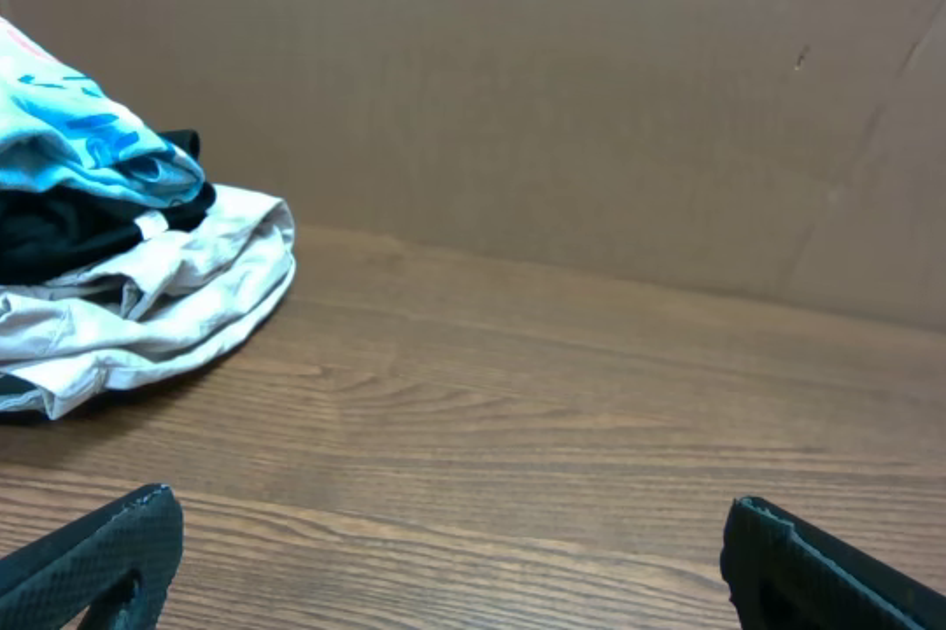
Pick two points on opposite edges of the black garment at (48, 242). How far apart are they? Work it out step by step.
Physical size ≈ 4.1 cm
Opposite edges: (31, 193), (59, 273)
Size in the image = √((59 - 31)² + (273 - 193)²) = 85 px
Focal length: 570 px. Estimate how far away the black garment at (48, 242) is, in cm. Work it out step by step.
Depth = focal length × physical size / size in the image = 570 × 4.1 / 85 = 27.5 cm
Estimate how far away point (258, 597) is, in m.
0.251
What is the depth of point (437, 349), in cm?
44.4
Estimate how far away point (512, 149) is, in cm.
55.8
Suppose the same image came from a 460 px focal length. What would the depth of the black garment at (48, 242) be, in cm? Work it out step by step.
Depth = focal length × physical size / size in the image = 460 × 4.1 / 85 = 22.2 cm
